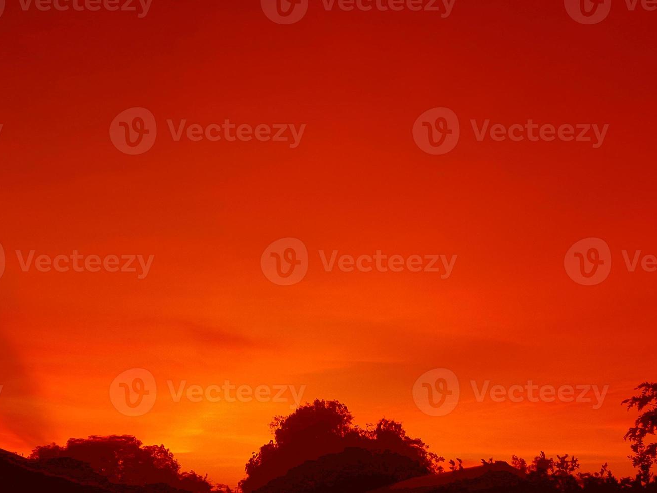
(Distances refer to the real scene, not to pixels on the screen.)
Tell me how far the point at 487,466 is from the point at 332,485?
11303mm

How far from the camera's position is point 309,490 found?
1602 inches

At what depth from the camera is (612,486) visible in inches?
1192

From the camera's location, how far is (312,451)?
7707 cm

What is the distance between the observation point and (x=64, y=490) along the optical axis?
35.4 meters

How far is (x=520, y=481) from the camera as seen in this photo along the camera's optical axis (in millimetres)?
30954

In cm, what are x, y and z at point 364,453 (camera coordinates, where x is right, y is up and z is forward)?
(224, -1338, 4329)

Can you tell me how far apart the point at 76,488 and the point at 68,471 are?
3396 mm

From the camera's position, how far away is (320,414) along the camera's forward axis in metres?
79.9

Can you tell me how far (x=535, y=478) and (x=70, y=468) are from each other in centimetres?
2651

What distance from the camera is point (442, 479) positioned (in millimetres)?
33703

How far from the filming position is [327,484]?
134 feet

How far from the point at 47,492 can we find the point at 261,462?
46.1 m

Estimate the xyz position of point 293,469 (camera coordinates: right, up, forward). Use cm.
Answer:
(-235, -1472, 4385)

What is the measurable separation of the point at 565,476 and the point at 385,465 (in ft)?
44.7

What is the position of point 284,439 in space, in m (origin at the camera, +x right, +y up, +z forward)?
(-5.41, -23.16, 79.69)

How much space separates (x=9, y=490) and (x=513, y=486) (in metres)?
25.5

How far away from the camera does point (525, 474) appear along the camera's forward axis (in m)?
32.2
